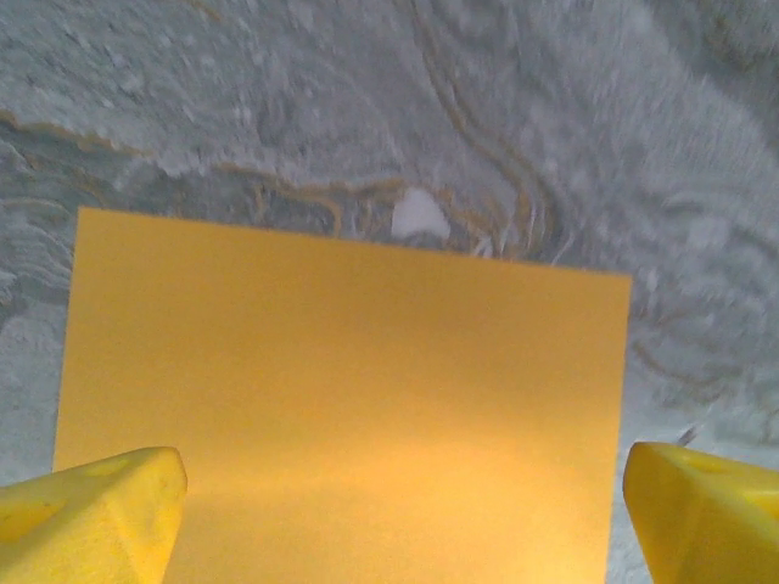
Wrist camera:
the paper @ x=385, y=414 sideways correction (cm; count right as positive): -0.6
